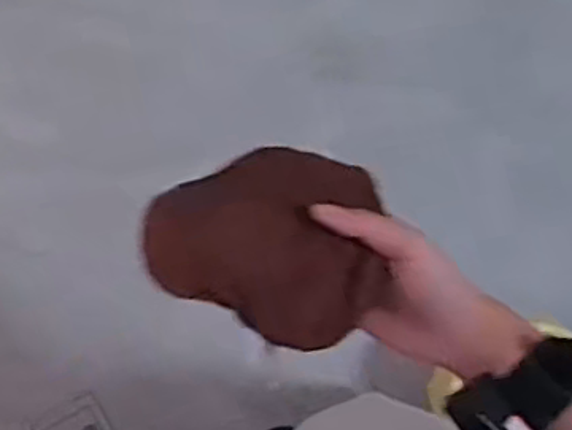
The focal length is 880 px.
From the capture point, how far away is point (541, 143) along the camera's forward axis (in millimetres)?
1903

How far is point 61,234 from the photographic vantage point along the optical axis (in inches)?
68.67

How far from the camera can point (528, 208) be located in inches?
81.30

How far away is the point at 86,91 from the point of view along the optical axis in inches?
71.55

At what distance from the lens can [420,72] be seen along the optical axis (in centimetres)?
188.0

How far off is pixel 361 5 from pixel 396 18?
83 mm

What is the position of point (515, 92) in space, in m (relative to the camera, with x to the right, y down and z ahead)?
(0.470, -0.250, 1.815)

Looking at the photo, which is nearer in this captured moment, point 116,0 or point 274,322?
point 274,322

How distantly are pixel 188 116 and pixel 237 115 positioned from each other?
11.9cm

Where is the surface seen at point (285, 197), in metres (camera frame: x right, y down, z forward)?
(0.000, -0.010, 0.508)

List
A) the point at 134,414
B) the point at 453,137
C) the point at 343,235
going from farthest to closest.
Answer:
the point at 453,137 → the point at 134,414 → the point at 343,235

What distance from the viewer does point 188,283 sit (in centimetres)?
52.3

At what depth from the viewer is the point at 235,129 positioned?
6.769 ft

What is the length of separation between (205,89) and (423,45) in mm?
522

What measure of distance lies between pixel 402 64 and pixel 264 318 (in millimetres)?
1429

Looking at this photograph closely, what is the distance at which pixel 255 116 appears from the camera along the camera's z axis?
204.9 centimetres

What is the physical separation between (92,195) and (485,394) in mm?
1416

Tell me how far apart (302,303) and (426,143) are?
59.75 inches

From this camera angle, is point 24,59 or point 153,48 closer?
point 24,59

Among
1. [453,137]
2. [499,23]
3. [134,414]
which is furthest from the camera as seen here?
[453,137]

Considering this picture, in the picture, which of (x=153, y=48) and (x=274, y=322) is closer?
(x=274, y=322)

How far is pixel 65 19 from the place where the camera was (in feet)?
5.88

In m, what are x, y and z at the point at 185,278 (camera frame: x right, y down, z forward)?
(-0.060, 0.038, 0.522)
